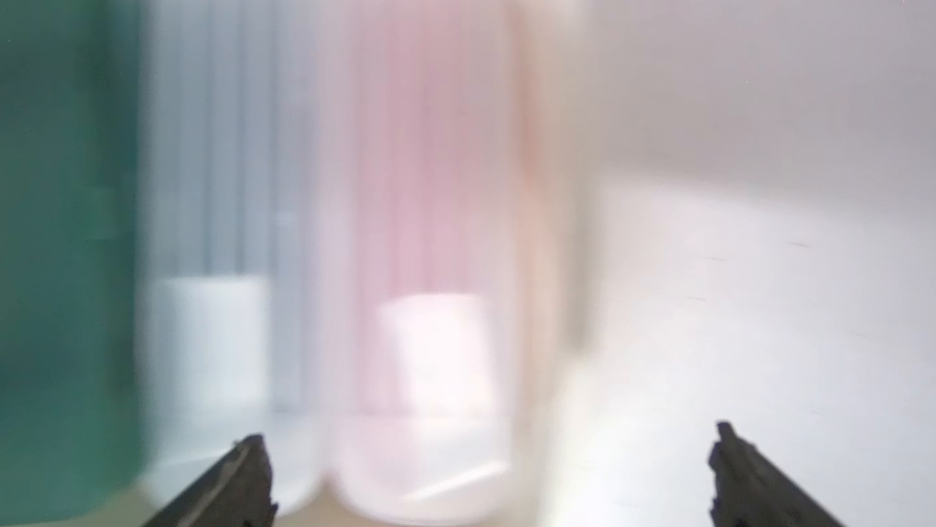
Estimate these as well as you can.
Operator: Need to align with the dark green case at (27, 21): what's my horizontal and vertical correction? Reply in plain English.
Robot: 18.3 cm left and 6.9 cm up to line up with the dark green case at (27, 21).
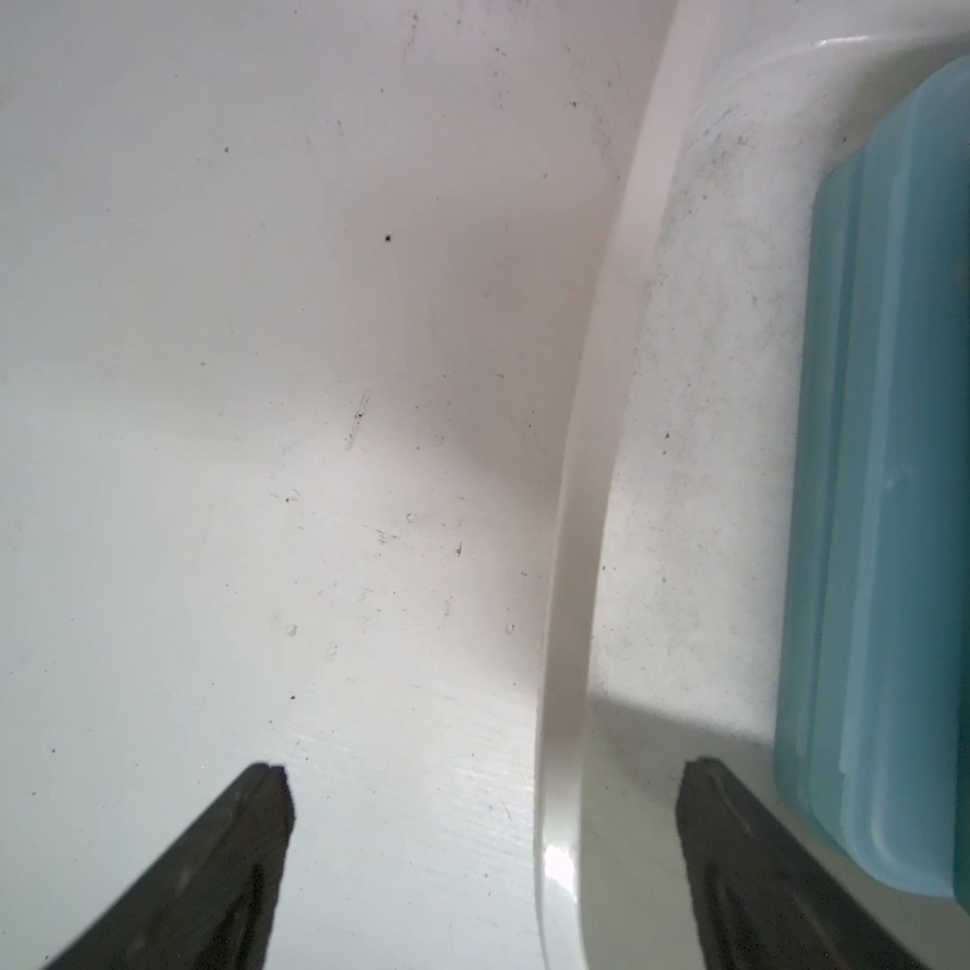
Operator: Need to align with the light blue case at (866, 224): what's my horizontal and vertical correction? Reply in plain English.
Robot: 10.7 cm right and 7.9 cm up to line up with the light blue case at (866, 224).
